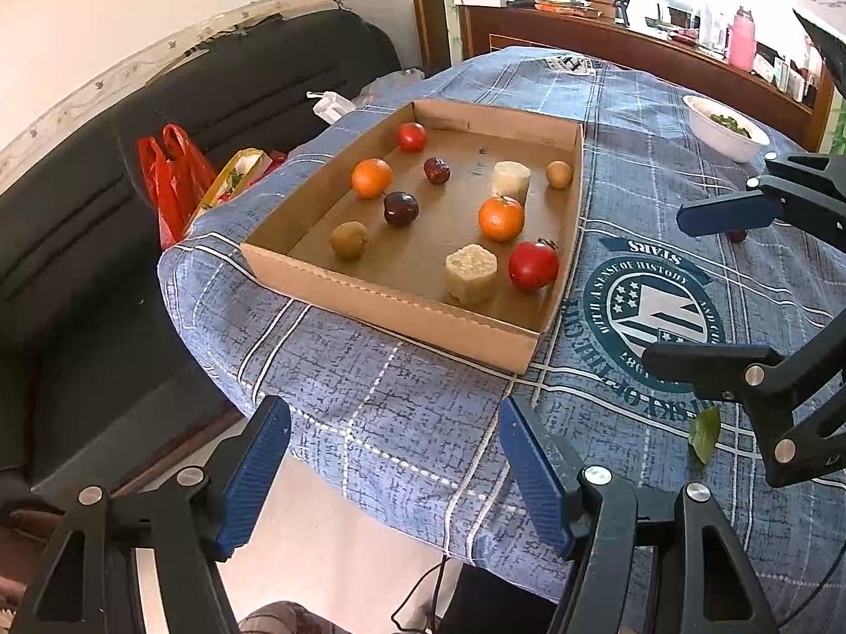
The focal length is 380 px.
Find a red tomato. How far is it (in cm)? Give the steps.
Position in the image: (534, 265)
Edge pixels: (529, 241), (536, 289)
Size in pixels = sqrt((536 - 529)**2 + (289 - 241)**2) = 49 px
True size ~ 3.1 cm
Depth = focal length * true size / size in pixels = 380 * 3.1 / 49 = 24.0 cm
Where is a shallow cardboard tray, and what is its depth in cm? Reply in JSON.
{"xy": [474, 147], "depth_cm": 37.5}
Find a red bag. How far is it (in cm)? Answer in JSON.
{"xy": [177, 180], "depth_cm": 87.1}
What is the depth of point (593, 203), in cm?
29.6
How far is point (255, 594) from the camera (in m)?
0.660
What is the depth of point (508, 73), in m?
0.530
